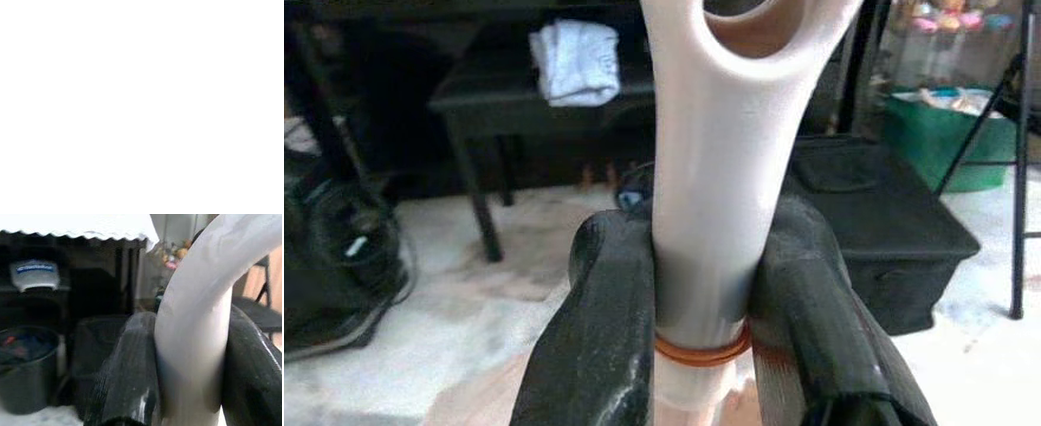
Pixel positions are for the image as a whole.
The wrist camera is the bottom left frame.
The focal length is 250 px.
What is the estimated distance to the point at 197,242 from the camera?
63 mm

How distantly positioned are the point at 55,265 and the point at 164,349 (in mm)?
1136

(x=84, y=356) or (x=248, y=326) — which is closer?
(x=248, y=326)

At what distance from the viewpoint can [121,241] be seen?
106.7cm

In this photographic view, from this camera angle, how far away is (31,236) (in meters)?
0.968

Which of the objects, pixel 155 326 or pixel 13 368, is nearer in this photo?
pixel 155 326

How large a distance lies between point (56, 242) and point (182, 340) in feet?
3.454

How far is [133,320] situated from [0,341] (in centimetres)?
103.5

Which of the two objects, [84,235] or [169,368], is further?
[84,235]

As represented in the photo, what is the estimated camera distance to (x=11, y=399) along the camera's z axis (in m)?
0.928

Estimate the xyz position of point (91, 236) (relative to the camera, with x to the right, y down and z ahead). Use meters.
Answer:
(-0.206, -0.346, 1.019)

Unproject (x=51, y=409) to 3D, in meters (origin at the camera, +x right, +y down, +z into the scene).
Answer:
(-0.365, 0.367, 1.008)

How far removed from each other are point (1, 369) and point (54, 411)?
27.4cm

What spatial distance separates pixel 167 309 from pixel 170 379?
2.0 centimetres

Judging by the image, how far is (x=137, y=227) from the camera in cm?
105.7

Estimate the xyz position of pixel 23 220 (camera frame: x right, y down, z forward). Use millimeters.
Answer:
(-442, -374, 937)

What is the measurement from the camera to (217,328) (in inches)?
2.34

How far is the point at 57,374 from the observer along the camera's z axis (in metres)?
0.994

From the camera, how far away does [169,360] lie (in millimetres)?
65

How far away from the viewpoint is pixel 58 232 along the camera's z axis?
0.982 meters

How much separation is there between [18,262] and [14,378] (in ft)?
1.625

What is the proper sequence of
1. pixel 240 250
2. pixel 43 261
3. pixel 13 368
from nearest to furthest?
pixel 240 250 < pixel 13 368 < pixel 43 261

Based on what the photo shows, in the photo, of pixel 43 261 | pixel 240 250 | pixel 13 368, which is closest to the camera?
pixel 240 250
